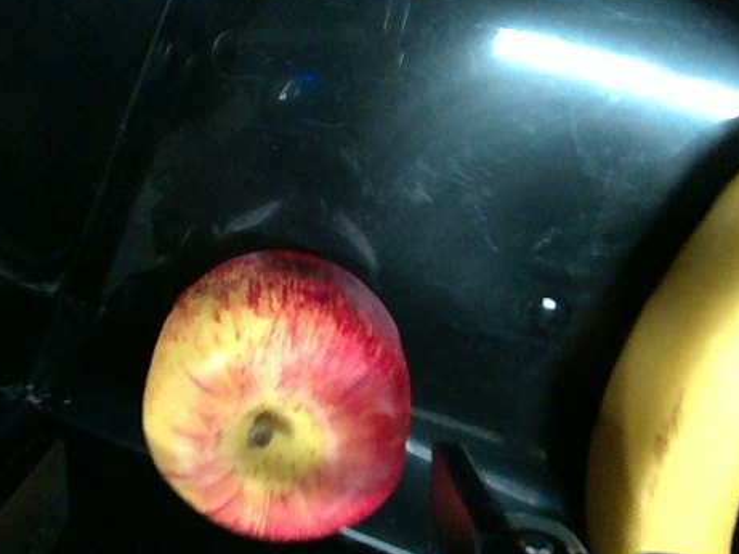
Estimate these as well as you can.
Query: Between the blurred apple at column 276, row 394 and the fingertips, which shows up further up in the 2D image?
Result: The blurred apple at column 276, row 394 is further up in the 2D image.
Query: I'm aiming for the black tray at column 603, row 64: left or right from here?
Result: Pretty sure it's right.
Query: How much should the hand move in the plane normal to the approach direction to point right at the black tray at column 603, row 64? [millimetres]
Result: It's 104 millimetres right and 112 millimetres up.
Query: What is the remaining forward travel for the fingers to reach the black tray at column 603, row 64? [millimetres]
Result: 29 millimetres forward.
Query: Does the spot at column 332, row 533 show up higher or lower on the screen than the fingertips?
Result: The spot at column 332, row 533 is lower in the camera image.
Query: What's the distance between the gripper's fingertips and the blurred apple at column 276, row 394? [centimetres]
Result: That's about 3.3 centimetres.
